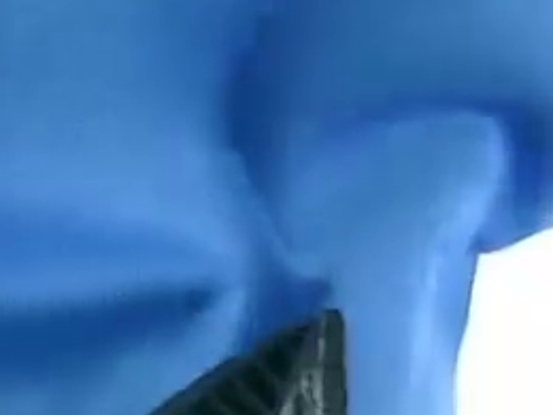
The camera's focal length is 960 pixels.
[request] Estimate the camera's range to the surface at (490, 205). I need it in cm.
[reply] about 15.9cm
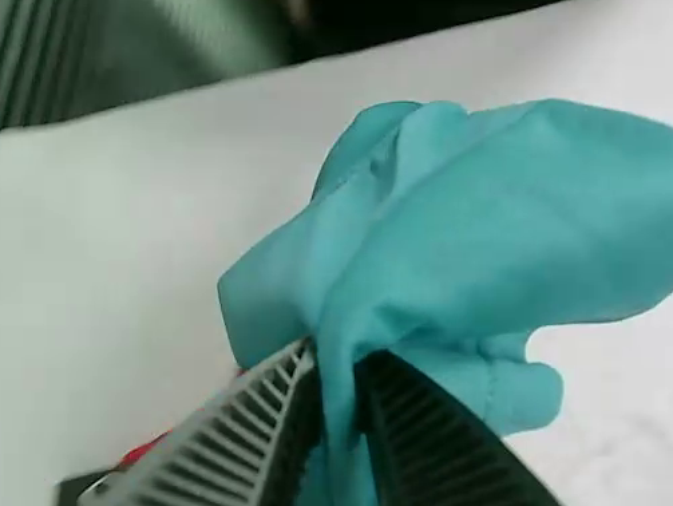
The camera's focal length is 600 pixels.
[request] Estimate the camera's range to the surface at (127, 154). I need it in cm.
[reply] about 49.0cm
